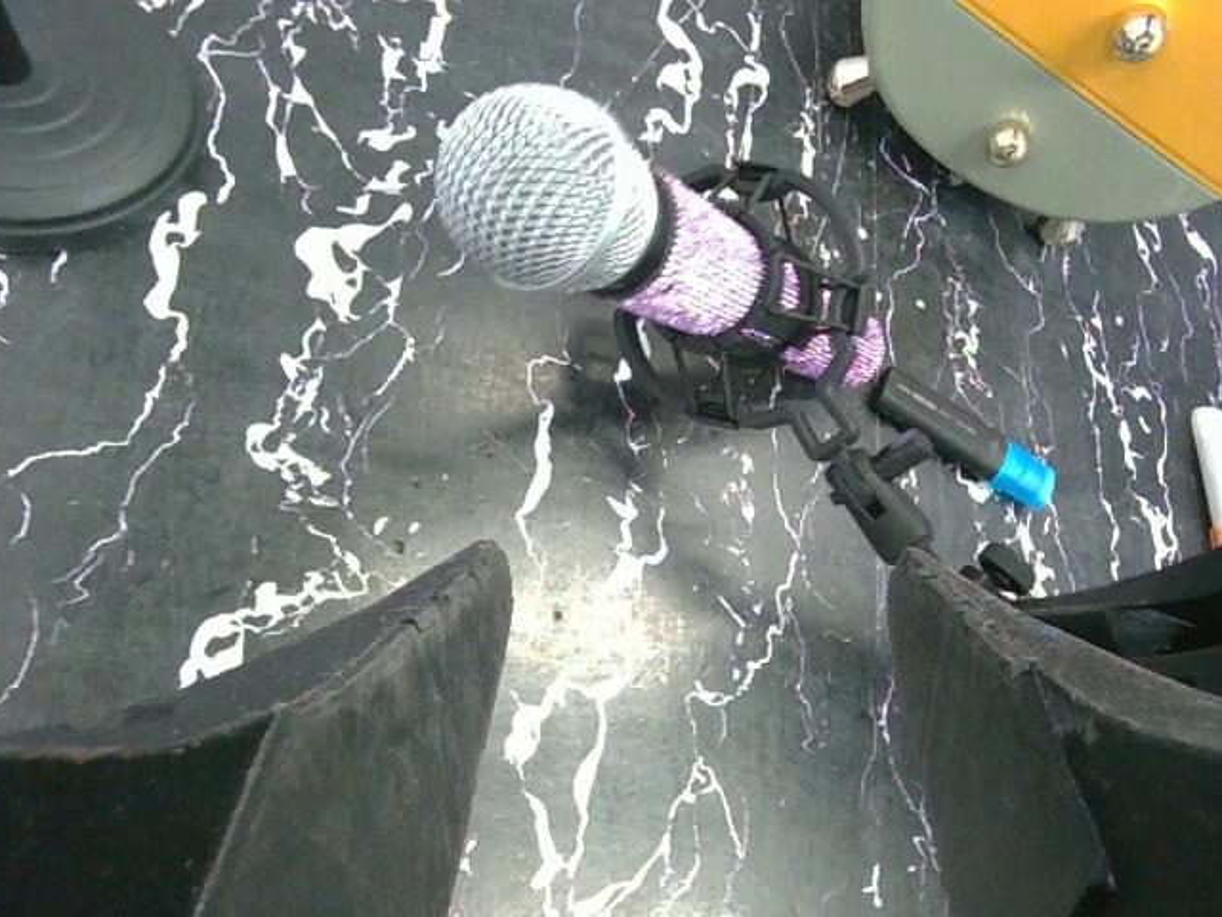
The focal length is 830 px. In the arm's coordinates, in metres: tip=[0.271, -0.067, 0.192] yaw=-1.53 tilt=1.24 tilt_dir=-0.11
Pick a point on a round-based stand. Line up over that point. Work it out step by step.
Round-based stand: pixel (63, 132)
Going straight down, the gripper lands at: (498, 657)
Error right in the image ≈ -0.164 m
Error up in the image ≈ 0.163 m
Image right, in the arm's axes = (cos(yaw), sin(yaw)) = (cos(-1.53), sin(-1.53)) = (0.041, -0.999)
Image up, in the arm's axes = (-sin(yaw), cos(yaw)) = (0.999, 0.041)
Move = error right × image right + error up × image up = -0.164 × (0.041, -0.999) + 0.163 × (0.999, 0.041) = (0.156, 0.171) m
Target = tip + move = (0.271, -0.067) + (0.156, 0.171) = (0.427, 0.104) m
Distance to move = √(0.156² + 0.171²) = 0.231 m
Already lined up (within 0.02 m)? 0.231 ≥ 0.02, so no
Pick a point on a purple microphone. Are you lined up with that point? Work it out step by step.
Purple microphone: pixel (552, 199)
Going straight down, the gripper lands at: (498, 657)
Error right in the image ≈ -0.022 m (measured in the arm's xy plane; from this camera angle, the point appears right of the landing spot)
Error up in the image ≈ 0.099 m
Image right, in the arm's axes = (cos(yaw), sin(yaw)) = (cos(-1.53), sin(-1.53)) = (0.041, -0.999)
Image up, in the arm's axes = (-sin(yaw), cos(yaw)) = (0.999, 0.041)
Move = error right × image right + error up × image up = -0.022 × (0.041, -0.999) + 0.099 × (0.999, 0.041) = (0.098, 0.026) m
Target = tip + move = (0.271, -0.067) + (0.098, 0.026) = (0.369, -0.041) m
Distance to move = √(0.098² + 0.026²) = 0.101 m
Lined up (within 0.02 m)? 0.101 ≥ 0.02, so no
